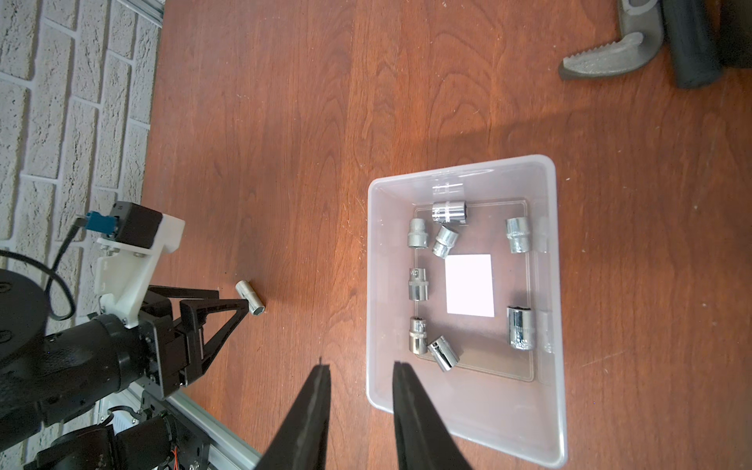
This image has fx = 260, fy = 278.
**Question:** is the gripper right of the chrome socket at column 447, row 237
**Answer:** No.

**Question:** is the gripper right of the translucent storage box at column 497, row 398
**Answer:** No.

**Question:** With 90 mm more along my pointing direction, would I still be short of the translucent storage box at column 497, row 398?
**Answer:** No.

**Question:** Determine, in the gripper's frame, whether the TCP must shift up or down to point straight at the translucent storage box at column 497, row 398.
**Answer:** down

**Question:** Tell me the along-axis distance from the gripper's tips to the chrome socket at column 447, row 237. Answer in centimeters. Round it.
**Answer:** 13

